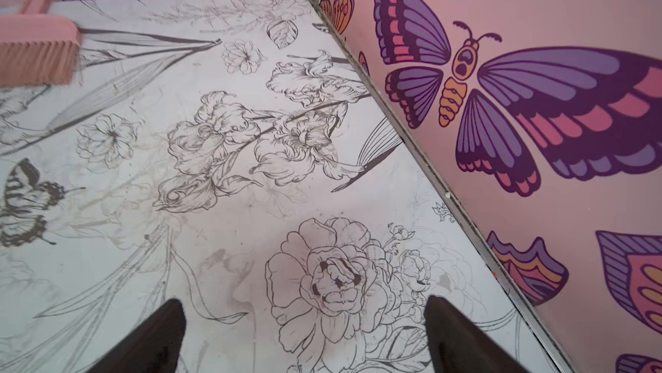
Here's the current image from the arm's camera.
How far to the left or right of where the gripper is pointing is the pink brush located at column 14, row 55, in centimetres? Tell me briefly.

Estimate: 31.8 centimetres to the left.

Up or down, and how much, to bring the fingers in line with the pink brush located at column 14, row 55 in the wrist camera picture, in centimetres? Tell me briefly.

6.5 centimetres up.

